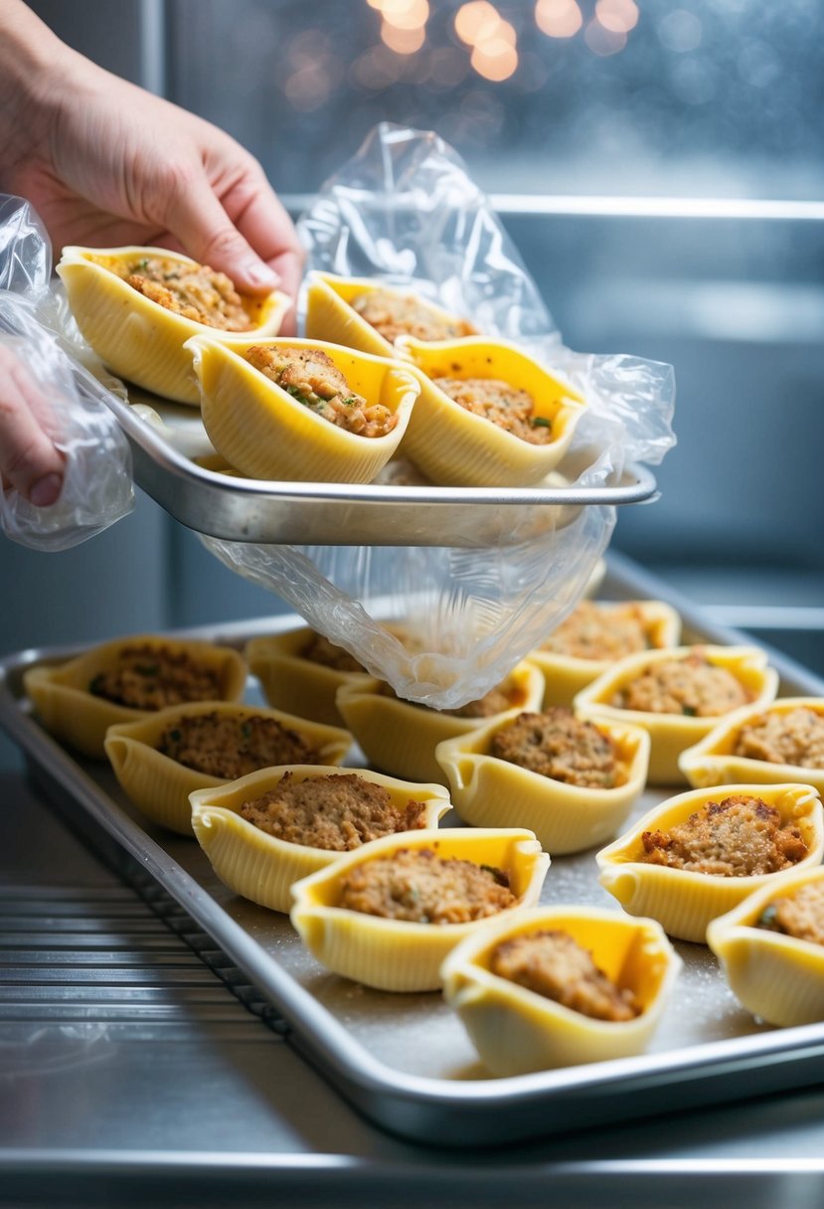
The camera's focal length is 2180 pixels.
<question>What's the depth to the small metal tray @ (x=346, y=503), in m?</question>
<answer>0.578 meters</answer>
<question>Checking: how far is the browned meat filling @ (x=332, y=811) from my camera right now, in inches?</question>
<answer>23.8 inches</answer>
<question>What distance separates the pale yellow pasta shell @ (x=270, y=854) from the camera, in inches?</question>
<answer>23.3 inches</answer>
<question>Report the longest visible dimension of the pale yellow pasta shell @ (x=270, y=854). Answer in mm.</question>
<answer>69 millimeters</answer>
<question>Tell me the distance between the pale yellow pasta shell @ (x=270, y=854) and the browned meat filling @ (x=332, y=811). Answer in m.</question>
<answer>0.023 meters</answer>
